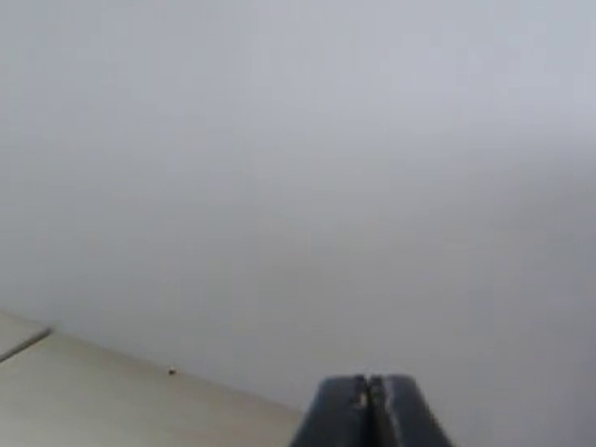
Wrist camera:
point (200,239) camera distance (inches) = 28.0
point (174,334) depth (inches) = 29.2
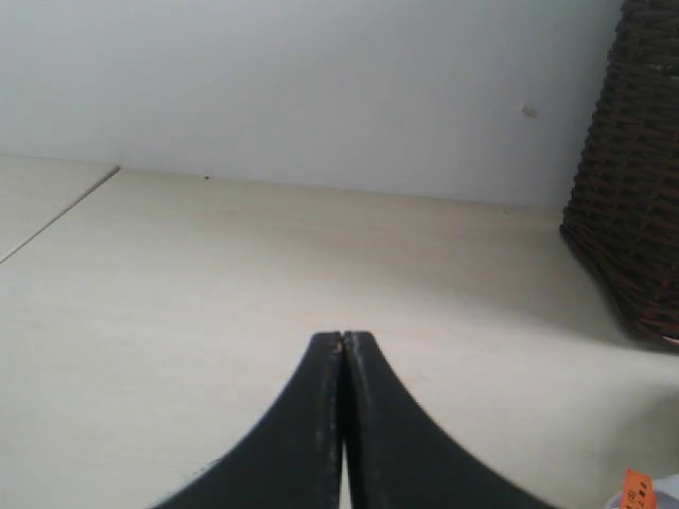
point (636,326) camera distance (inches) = 17.7
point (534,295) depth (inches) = 20.1
